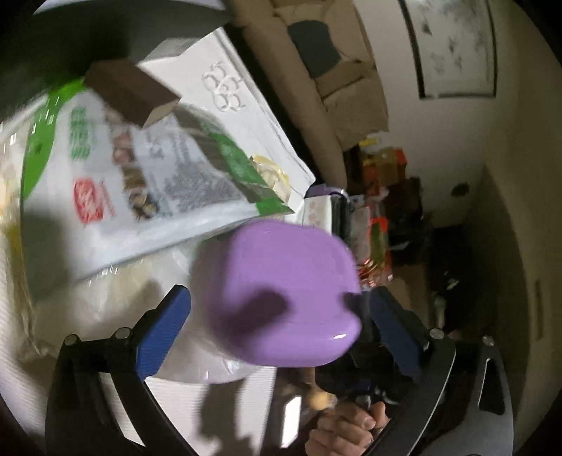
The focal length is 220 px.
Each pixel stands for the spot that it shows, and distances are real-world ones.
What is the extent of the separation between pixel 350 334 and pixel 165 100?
0.264 metres

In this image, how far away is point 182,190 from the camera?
0.170 meters

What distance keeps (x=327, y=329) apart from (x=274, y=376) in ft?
1.144

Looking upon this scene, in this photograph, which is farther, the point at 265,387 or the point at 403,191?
the point at 403,191

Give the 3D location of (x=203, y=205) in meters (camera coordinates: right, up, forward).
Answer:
(-0.066, 0.018, 0.182)

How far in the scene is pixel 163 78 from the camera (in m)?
0.229

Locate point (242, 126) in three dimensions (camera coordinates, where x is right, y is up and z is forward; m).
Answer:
(-0.075, 0.202, 0.404)

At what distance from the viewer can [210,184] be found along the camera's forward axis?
20.5 centimetres

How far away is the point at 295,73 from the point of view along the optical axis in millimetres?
893

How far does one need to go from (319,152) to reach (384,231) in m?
0.679

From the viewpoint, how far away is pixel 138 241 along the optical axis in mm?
115

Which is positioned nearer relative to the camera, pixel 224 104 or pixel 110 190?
pixel 110 190

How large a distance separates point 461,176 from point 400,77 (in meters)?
1.771

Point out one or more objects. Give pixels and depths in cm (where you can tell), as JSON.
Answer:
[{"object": "purple case", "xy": [281, 291]}, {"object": "green-and-white snack bag", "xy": [141, 168], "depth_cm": 14.2}]

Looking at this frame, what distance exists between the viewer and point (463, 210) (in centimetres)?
275.8

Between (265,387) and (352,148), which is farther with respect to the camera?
(352,148)

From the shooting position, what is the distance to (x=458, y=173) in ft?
6.976

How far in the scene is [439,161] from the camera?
2037 mm
